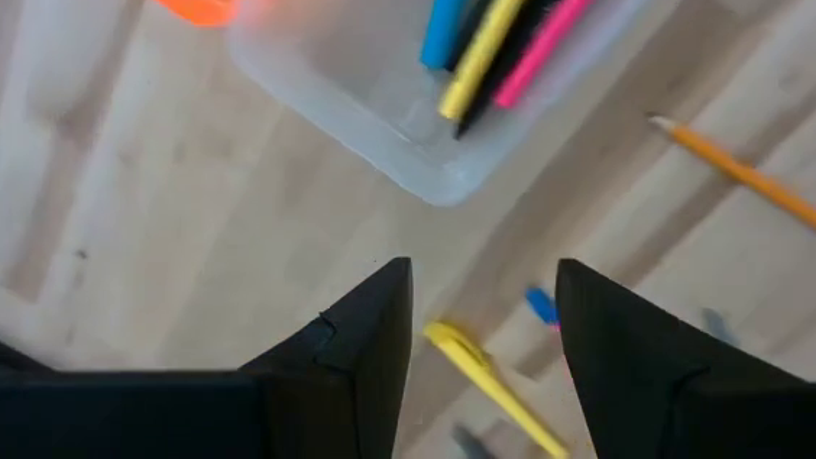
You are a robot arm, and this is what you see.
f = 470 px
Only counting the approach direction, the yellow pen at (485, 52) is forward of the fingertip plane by 13.1 cm.
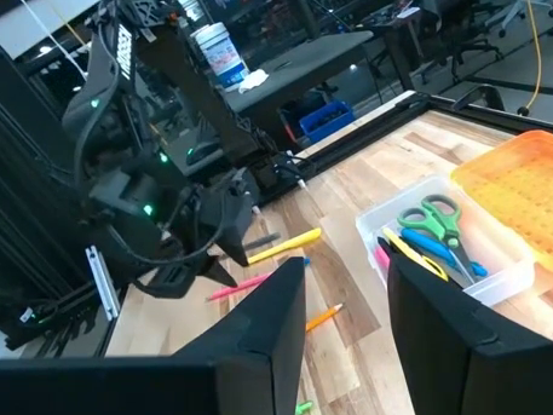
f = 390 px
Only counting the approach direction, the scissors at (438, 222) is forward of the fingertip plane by 33.3 cm.
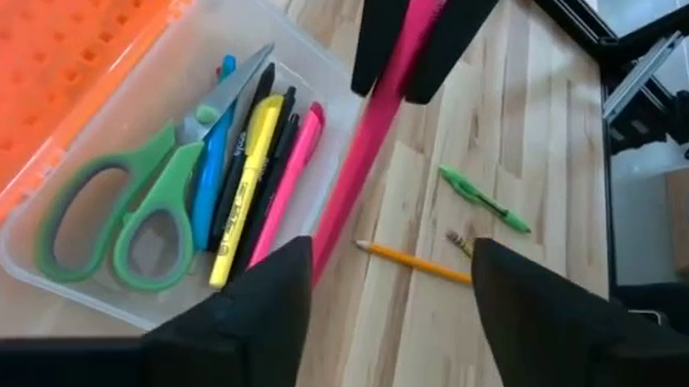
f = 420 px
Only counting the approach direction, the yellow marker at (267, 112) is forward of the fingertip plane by 19.4 cm.
